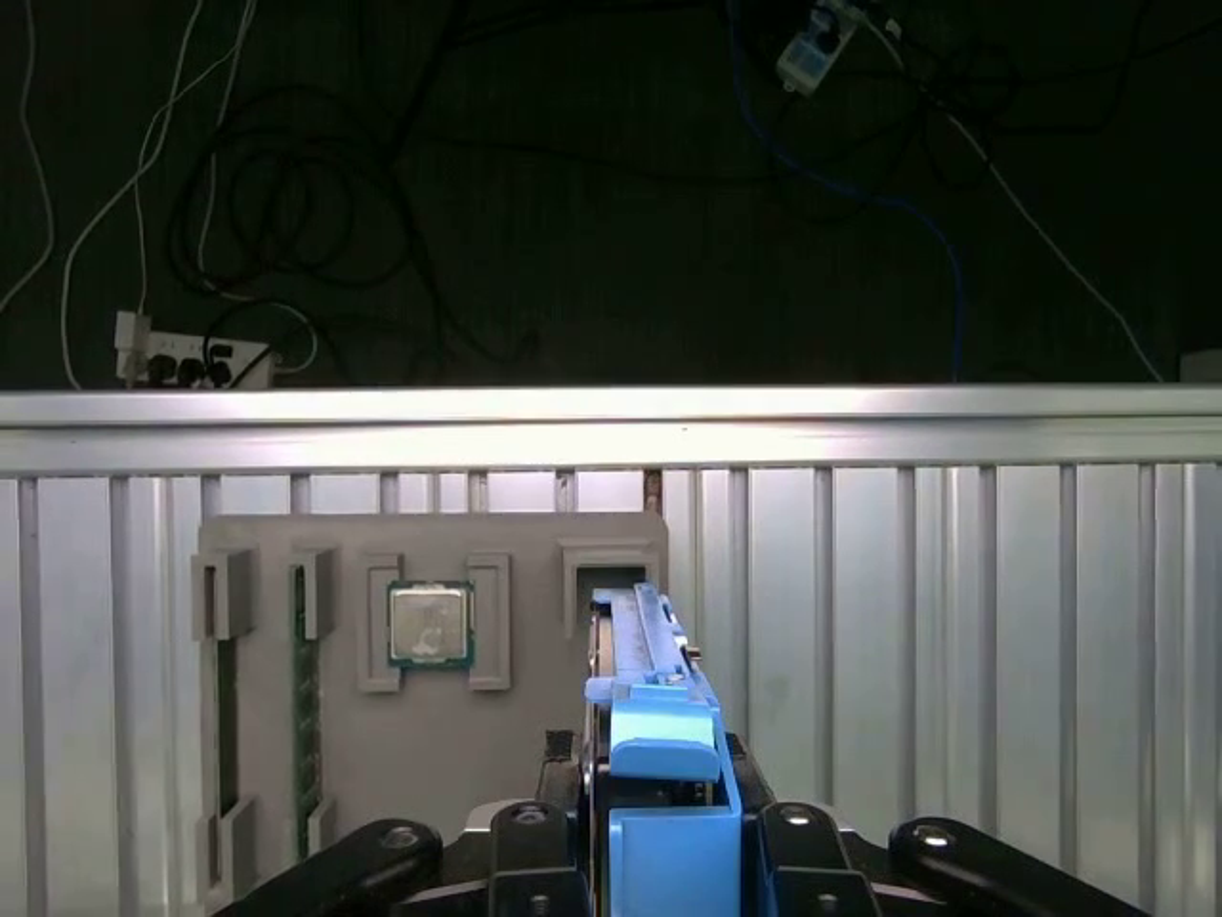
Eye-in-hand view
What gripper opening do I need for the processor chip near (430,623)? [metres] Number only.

0.035

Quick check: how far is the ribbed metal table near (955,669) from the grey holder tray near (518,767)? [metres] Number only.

0.209

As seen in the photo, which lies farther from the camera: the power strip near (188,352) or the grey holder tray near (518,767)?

power strip

